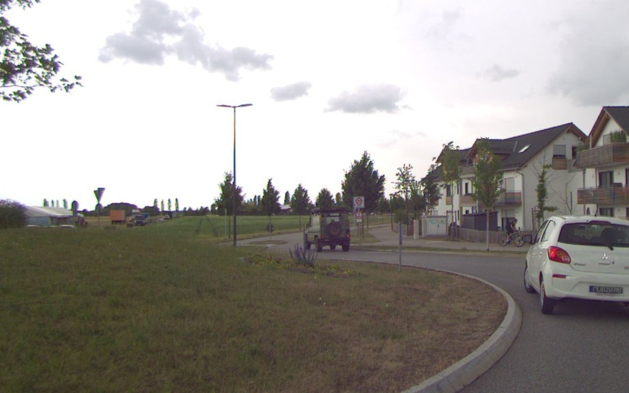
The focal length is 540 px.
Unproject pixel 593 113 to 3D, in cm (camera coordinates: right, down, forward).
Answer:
(2259, -641, 4179)

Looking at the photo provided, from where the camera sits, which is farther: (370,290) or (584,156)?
(584,156)

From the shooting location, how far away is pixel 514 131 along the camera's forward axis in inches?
2222

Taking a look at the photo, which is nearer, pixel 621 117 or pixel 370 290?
pixel 370 290

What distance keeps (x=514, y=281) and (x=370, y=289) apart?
4.28 meters

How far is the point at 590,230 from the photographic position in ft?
24.3

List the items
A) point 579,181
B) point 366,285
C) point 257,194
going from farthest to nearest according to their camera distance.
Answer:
point 257,194
point 579,181
point 366,285

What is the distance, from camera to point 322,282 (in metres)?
8.18

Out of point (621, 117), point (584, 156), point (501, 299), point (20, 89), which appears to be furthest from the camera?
point (584, 156)

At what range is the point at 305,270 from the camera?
9340 millimetres

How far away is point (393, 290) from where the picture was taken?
843 centimetres

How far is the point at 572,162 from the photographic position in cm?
4779

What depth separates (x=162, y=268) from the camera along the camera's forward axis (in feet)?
24.9

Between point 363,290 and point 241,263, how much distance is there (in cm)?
219

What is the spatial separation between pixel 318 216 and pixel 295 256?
1680cm

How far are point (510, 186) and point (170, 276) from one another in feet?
148

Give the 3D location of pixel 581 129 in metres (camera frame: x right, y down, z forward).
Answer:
(25.05, -6.04, 48.59)

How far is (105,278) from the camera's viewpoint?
6.62 metres

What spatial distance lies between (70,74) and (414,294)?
10018 mm

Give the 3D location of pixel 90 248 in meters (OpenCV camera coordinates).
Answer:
(-3.31, 0.74, 8.48)

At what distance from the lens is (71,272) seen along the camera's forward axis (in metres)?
6.88

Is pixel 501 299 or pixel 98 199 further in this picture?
pixel 98 199

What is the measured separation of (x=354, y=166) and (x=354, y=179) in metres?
1.35
